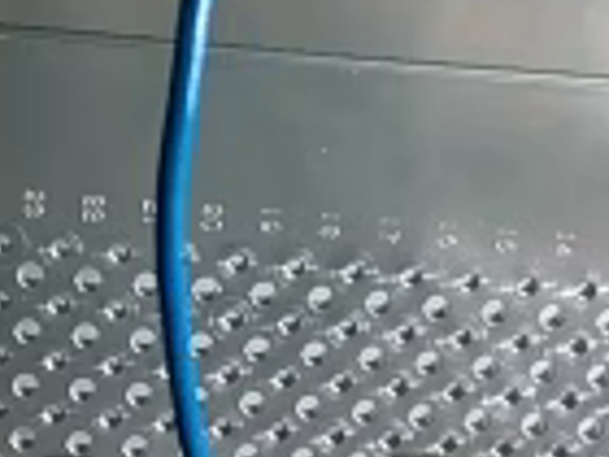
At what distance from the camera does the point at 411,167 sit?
0.44 m

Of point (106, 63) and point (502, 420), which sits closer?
point (106, 63)

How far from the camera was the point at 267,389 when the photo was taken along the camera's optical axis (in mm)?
455

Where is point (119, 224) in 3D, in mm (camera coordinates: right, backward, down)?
(-62, -439, -2)

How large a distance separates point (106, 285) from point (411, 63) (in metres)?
0.12

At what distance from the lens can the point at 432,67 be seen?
17.17 inches

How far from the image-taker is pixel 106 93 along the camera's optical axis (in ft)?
1.41

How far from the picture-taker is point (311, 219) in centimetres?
44.3

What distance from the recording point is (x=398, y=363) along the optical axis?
0.46 metres

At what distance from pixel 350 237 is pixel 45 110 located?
0.11 meters

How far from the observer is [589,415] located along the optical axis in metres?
0.47

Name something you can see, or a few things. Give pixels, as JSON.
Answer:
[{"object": "blue cable", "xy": [176, 232]}]

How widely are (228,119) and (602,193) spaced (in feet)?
0.42

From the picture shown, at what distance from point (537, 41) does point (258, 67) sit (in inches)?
3.54

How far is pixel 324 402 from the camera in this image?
457 mm

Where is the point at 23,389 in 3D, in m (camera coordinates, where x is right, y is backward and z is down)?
(-0.098, -0.451, 0.056)
